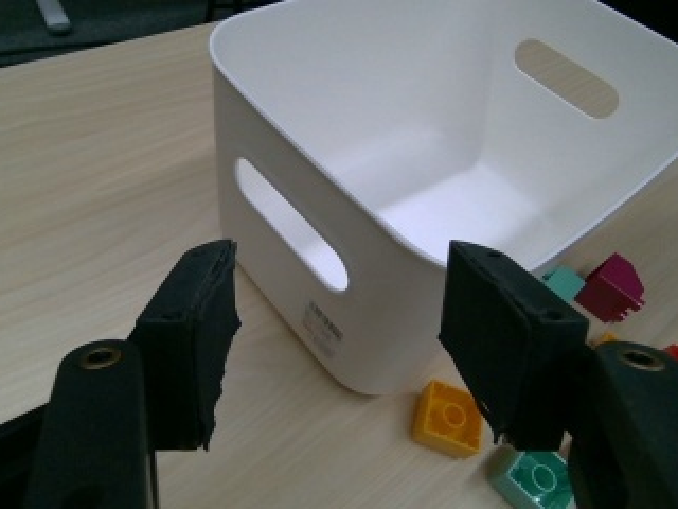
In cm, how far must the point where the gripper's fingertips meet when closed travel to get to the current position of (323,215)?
7.7

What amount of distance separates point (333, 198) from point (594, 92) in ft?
1.64

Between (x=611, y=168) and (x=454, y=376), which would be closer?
(x=454, y=376)

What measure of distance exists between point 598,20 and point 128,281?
350mm

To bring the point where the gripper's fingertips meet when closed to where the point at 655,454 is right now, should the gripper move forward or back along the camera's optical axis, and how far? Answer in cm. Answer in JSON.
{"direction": "back", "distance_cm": 5.9}

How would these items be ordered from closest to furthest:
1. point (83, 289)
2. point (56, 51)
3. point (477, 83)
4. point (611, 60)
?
1. point (83, 289)
2. point (611, 60)
3. point (477, 83)
4. point (56, 51)

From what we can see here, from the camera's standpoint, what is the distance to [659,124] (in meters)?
0.31

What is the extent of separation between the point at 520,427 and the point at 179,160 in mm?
337

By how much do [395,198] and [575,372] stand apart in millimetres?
307

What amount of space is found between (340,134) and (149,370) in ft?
1.01

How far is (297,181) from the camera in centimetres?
19.0

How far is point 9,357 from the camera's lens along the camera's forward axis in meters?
0.25

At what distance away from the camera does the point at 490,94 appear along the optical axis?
15.26 inches

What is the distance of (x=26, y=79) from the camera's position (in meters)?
0.38

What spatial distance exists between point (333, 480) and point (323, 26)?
0.26 meters

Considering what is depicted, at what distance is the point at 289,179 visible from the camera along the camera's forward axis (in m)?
0.19

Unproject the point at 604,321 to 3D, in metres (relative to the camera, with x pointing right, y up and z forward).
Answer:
(0.192, -0.049, 0.348)

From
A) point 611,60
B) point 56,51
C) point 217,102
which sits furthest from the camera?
point 56,51

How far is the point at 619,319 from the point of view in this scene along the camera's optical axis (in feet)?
1.12

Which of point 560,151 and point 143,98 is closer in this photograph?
point 560,151

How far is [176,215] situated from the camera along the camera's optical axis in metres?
0.33

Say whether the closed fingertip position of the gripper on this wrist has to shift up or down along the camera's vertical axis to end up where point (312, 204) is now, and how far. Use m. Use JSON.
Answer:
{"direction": "up", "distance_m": 0.028}

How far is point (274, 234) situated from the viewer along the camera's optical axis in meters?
0.23

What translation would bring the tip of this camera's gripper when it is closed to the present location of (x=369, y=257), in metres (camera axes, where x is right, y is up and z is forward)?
(0.011, 0.006, 0.062)

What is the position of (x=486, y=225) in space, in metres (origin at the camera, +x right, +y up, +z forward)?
(0.118, 0.023, 0.382)

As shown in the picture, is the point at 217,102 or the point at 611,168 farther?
the point at 611,168

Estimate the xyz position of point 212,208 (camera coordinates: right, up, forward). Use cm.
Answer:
(-9.5, 3.4, 33.8)
